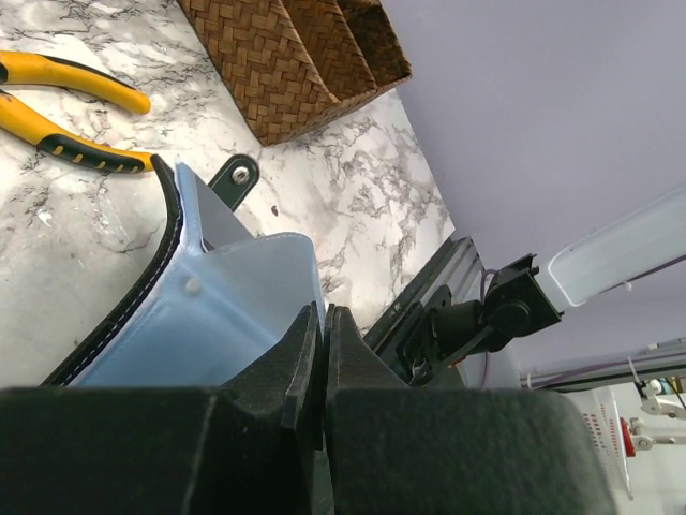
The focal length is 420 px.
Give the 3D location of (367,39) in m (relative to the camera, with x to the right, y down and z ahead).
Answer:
(0.026, -0.281, 0.526)

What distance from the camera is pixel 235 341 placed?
17.0cm

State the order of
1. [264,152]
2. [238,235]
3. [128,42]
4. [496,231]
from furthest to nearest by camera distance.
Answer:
[496,231]
[264,152]
[128,42]
[238,235]

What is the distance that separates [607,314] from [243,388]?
0.789 m

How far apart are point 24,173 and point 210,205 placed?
106 millimetres

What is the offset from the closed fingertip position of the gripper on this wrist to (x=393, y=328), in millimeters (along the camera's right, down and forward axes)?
(58, 53, 307)

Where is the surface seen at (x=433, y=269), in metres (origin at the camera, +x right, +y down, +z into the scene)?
(0.124, 0.010, 0.599)

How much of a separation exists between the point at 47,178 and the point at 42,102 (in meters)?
0.043

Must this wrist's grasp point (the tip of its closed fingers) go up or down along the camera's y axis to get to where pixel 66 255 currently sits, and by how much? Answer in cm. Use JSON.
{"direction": "up", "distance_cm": 2.2}

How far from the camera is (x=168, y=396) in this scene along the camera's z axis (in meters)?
0.034

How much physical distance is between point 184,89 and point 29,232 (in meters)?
0.159

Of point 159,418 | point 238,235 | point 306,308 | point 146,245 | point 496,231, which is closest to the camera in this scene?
point 159,418

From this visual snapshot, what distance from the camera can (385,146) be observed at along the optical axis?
0.591 meters

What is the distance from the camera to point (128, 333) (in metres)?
0.160

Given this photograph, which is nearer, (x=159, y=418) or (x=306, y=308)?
(x=159, y=418)

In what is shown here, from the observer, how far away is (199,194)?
0.553 ft

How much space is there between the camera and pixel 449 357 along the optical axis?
490 millimetres

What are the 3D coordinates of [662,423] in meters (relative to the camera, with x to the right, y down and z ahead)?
(0.896, 0.454, 1.176)

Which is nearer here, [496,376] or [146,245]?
[146,245]

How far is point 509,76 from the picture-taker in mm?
660

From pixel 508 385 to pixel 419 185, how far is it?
0.372m

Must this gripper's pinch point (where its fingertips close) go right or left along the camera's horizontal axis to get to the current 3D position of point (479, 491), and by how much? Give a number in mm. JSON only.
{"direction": "right", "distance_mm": 16}

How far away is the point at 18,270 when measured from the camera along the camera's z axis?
185 millimetres

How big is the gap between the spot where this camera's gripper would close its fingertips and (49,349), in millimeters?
133

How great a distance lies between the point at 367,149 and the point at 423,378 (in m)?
0.288

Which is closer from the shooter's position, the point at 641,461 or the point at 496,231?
the point at 496,231

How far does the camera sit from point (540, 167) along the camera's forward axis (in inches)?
26.92
